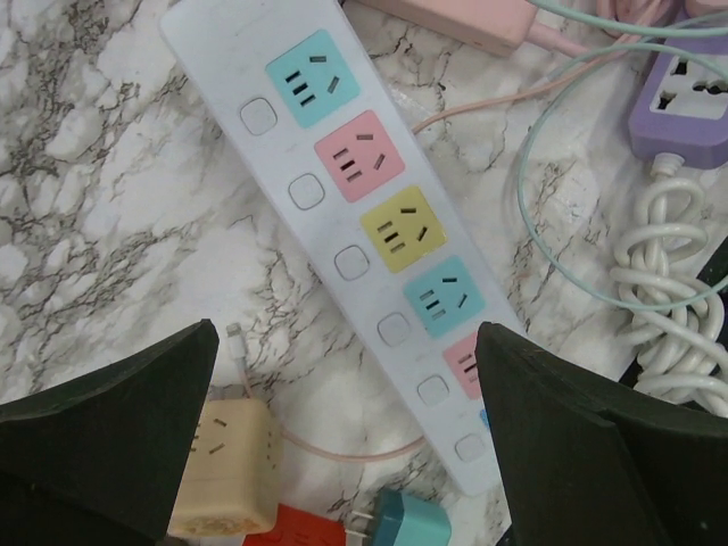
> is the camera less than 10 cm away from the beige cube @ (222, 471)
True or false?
false
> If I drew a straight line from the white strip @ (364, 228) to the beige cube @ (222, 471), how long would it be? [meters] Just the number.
0.139
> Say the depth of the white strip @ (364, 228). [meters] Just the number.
0.225
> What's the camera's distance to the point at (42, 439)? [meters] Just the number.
0.068
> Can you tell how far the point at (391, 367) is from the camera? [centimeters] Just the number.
23.9
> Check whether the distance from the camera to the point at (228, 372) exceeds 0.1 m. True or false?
true
